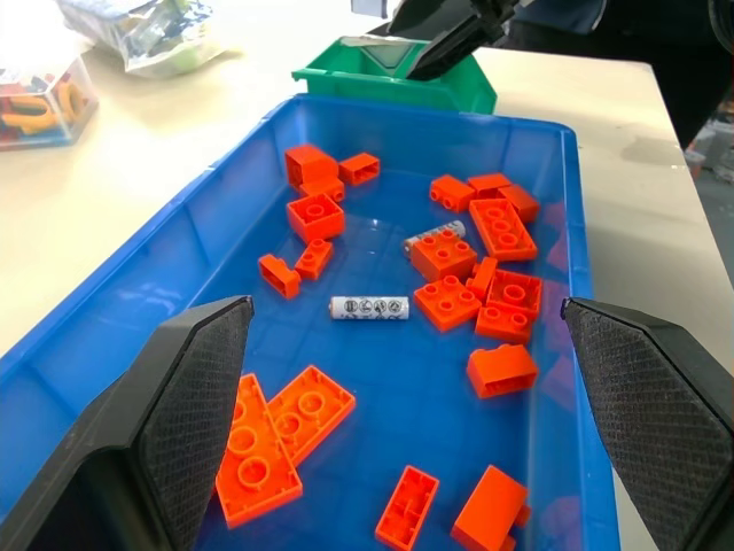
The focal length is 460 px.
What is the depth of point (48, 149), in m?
0.450
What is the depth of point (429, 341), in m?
0.255
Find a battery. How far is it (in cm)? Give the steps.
Position in the image: (342, 307)
Edge pixels: (329, 308), (408, 308)
Size in pixels = 408 − 329 = 79 px
True size ≈ 4.5 cm
Distance from the camera = focal length × true size ÷ size in pixels = 460 × 4.5 ÷ 79 = 26.2 cm
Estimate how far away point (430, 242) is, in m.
0.292
